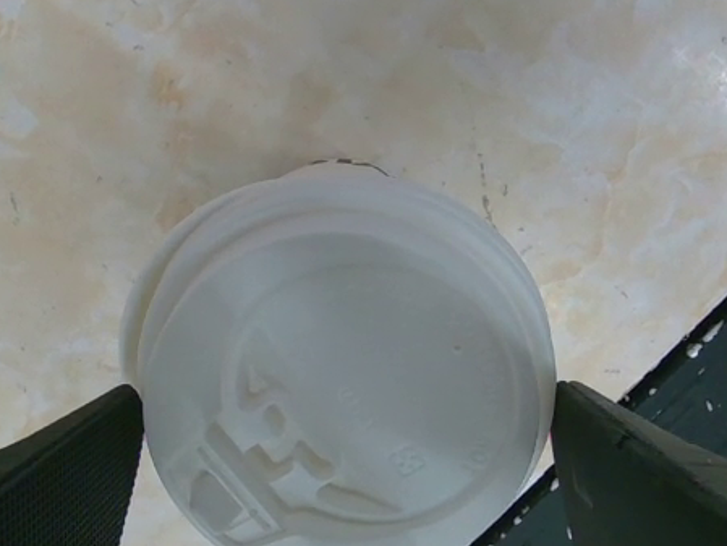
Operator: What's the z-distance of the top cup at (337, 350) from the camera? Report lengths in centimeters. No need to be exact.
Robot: Close to 13 cm.
